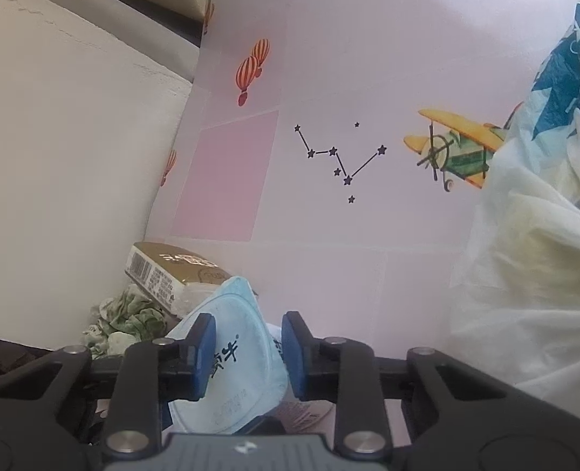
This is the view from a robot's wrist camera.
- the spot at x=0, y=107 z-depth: 241 millimeters
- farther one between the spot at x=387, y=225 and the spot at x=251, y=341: the spot at x=387, y=225
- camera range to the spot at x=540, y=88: 130 millimeters
